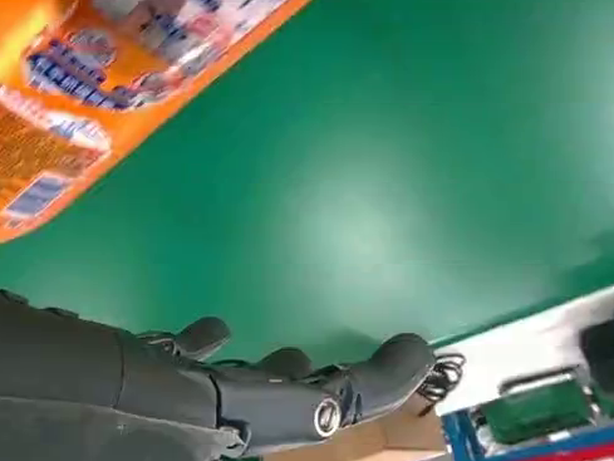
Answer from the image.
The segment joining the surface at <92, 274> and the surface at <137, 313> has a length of 8 centimetres.
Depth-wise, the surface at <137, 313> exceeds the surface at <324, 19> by 22 centimetres.
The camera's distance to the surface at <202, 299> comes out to 48 centimetres.
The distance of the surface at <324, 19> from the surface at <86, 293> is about 29 centimetres.
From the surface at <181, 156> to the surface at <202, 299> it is 20 centimetres.
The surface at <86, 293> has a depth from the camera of 42 centimetres.
